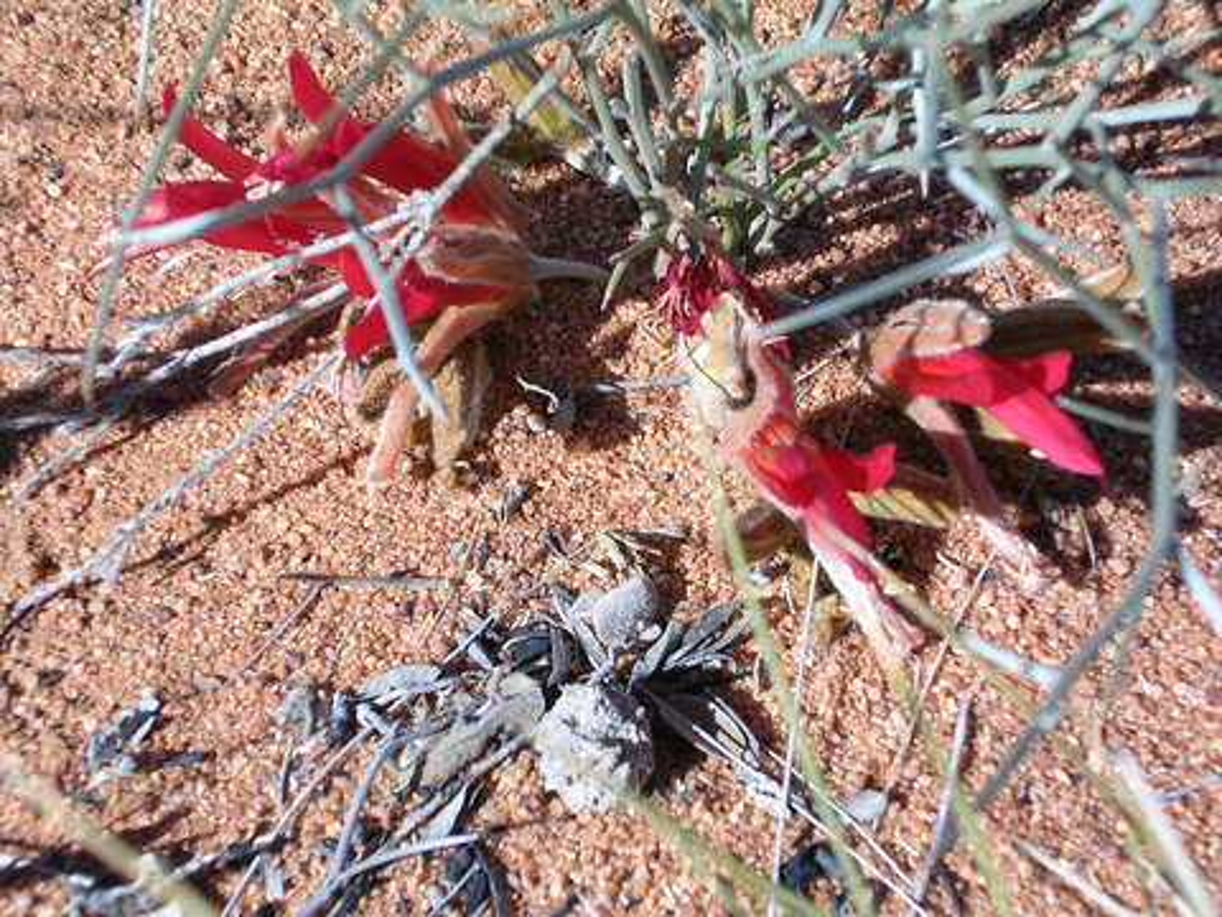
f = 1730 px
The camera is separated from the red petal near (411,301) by 8 inches.
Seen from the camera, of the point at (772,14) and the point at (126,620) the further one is the point at (772,14).
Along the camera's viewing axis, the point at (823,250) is 10 inches out.
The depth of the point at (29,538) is 9 inches.
